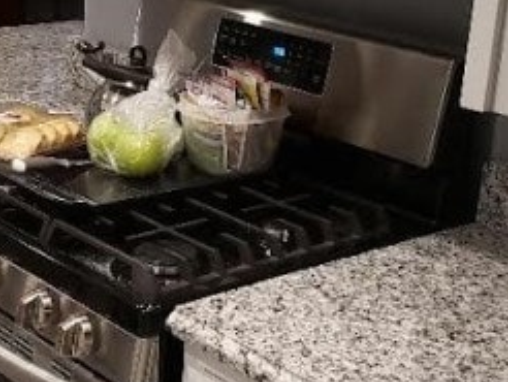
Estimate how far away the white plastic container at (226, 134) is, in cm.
188.6
